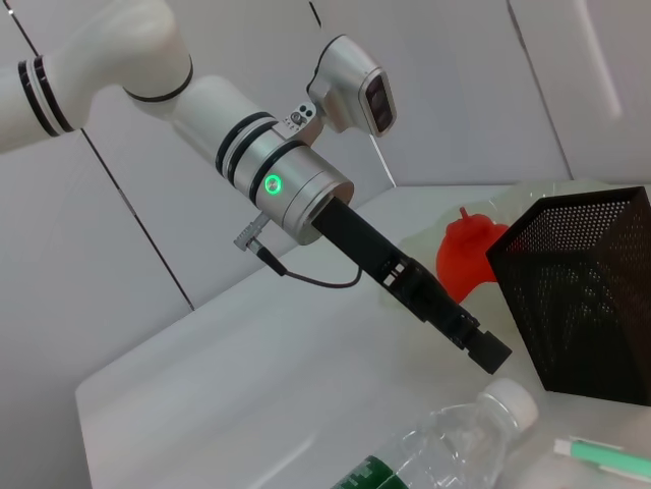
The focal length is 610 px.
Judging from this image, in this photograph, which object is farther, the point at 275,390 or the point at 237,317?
the point at 237,317

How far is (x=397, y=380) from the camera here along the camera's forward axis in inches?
19.89

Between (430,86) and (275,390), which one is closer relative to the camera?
(275,390)

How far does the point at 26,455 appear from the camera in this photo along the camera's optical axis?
0.872m

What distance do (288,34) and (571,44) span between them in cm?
49.5

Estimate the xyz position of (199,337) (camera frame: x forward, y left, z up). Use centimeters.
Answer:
(81.9, 17.5, -12.2)

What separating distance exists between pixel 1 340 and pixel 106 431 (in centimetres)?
27.3

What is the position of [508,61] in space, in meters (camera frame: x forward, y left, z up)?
(0.696, -0.197, 0.206)

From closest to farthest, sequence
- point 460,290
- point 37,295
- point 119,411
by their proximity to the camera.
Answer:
1. point 460,290
2. point 119,411
3. point 37,295

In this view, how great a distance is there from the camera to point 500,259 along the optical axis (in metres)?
0.384

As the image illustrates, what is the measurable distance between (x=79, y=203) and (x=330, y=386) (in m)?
0.517

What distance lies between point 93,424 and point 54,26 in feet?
1.722

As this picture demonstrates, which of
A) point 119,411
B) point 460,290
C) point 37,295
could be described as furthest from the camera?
point 37,295

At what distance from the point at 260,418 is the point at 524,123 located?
450 millimetres

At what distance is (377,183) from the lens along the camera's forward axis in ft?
3.530

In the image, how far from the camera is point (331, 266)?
0.838 meters

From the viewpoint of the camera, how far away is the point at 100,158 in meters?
0.882

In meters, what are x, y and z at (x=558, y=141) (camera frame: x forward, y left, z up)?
(0.696, -0.254, 0.117)

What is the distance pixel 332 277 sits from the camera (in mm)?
796

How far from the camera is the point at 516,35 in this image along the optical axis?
66.6 centimetres

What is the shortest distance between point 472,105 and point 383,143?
25.7 cm

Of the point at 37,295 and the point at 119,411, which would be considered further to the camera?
the point at 37,295

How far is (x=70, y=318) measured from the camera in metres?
0.883
